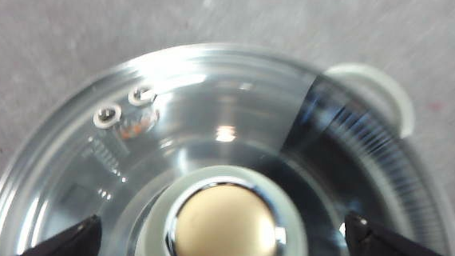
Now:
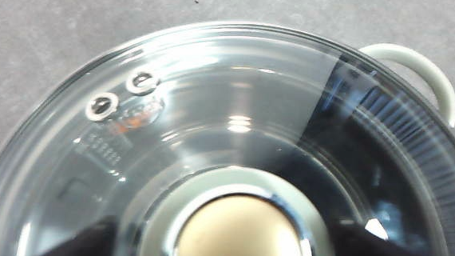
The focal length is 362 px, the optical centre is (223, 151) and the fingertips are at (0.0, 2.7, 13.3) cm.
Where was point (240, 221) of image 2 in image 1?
[226, 204]
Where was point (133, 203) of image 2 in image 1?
[132, 202]
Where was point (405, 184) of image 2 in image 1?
[373, 190]
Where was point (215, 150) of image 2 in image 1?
[206, 156]
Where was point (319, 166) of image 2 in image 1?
[299, 171]
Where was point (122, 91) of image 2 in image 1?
[124, 103]
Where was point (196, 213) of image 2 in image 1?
[191, 197]
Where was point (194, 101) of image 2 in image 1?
[186, 113]
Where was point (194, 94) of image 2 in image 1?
[186, 107]
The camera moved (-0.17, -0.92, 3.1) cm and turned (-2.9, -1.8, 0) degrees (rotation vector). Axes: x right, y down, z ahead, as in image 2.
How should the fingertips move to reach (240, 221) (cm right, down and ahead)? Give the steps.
Same point in image 1: (226, 204)
Lens distortion: small
With the camera's turn undone = (226, 204) rotated by (2.9, 1.8, 0) degrees = (237, 185)
Shift in y = 185 - 221 = -36 px
Pixels from centre = 185 - 151 = 34 px
Depth = (focal length × move down - pixels from centre × move ahead) / shift = (362 × (-0.92) - 34 × 3.1) / (-36) = (-333.04 - 105.4) / (-36) = -438.44 / (-36) = 12.2 cm
Right of the camera = (x - centre x) × depth / focal length = (240 - 223) × 12.2 / 362 = 0.6 cm
Down from the camera = (y - centre y) × depth / focal length = (221 - 151) × 12.2 / 362 = 2.4 cm
Offset = (right, down, depth) - fingertips = (0.6, 2.4, 12.2) - (0.0, 2.7, 13.3) = (0.6, -0.3, -1.1) cm
If I closed now, would that point be between the fingertips? yes
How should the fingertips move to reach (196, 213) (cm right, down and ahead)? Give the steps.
Same point in image 1: (191, 197)
Lens distortion: small
With the camera's turn undone = (191, 197) rotated by (2.9, 1.8, 0) degrees = (203, 178)
Shift in y = 178 - 213 = -35 px
Pixels from centre = 178 - 151 = 27 px
Depth = (focal length × move down - pixels from centre × move ahead) / shift = (362 × (-0.92) - 27 × 3.1) / (-35) = (-333.04 - 83.7) / (-35) = -416.74 / (-35) = 11.9 cm
Right of the camera = (x - centre x) × depth / focal length = (196 - 223) × 11.9 / 362 = -0.9 cm
Down from the camera = (y - centre y) × depth / focal length = (213 - 151) × 11.9 / 362 = 2.0 cm
Offset = (right, down, depth) - fingertips = (-0.9, 2.0, 11.9) - (0.0, 2.7, 13.3) = (-0.9, -0.7, -1.4) cm
If I closed now, would that point be between the fingertips? maybe
